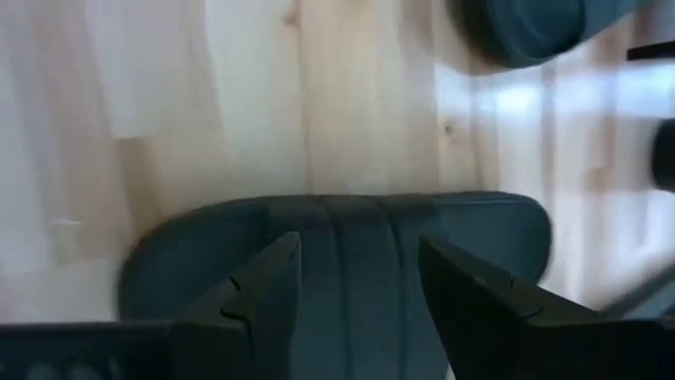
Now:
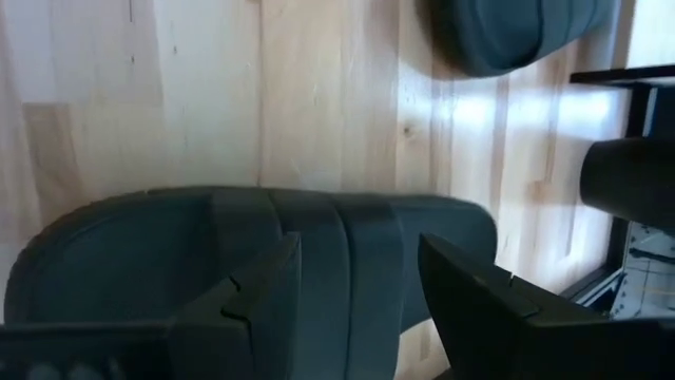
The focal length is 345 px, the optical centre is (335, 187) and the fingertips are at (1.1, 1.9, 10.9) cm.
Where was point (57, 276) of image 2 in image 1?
[151, 280]
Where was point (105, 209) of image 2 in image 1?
[186, 222]
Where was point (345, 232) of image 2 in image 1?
[392, 233]
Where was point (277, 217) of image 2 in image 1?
[330, 221]
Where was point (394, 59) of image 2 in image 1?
[430, 61]
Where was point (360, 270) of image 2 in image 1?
[408, 270]
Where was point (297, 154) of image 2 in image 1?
[343, 162]
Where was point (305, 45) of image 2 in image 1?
[342, 60]
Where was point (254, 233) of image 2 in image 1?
[310, 237]
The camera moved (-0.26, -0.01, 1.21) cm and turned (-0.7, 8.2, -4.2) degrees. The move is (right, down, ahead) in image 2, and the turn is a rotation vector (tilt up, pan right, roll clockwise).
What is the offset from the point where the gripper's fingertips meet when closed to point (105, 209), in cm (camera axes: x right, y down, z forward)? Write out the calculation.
In image 1: (186, 222)
Lens distortion: small
With the camera's turn undone = (186, 222) rotated by (0.7, -8.2, 4.2) degrees = (121, 207)
Disparity in x = 121 - 105 = 16 px
Pixels from centre = 121 - 335 = -214 px
Depth = (focal length × move right - pixels from centre × move ahead) / disparity = (345 × (-0.26) - (-214) × 1.21) / 16 = (-89.7 - (-258.94)) / 16 = 169.24 / 16 = 10.6 cm
Right of the camera = (x - centre x) × depth / focal length = (105 - 335) × 10.6 / 345 = -7.1 cm
Down from the camera = (y - centre y) × depth / focal length = (209 - 187) × 10.6 / 345 = 0.7 cm
Offset = (right, down, depth) - fingertips = (-7.1, 0.7, 10.6) - (1.1, 1.9, 10.9) = (-8.2, -1.2, -0.3) cm
Between the fingers? no
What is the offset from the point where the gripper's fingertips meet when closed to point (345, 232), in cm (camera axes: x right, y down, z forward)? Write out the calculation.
In image 1: (392, 233)
Lens distortion: small
With the camera's turn undone = (392, 233) rotated by (0.7, -8.2, 4.2) degrees = (339, 230)
Disparity in x = 339 - 345 = -6 px, too small to triangulate
Depth by eye ≈ 13.3 cm
Right of the camera = (x - centre x) × depth / focal length = (345 - 335) × 13.3 / 345 = 0.4 cm
Down from the camera = (y - centre y) × depth / focal length = (232 - 187) × 13.3 / 345 = 1.7 cm
Offset = (right, down, depth) - fingertips = (0.4, 1.7, 13.3) - (1.1, 1.9, 10.9) = (-0.7, -0.2, 2.4) cm
Between the fingers? no
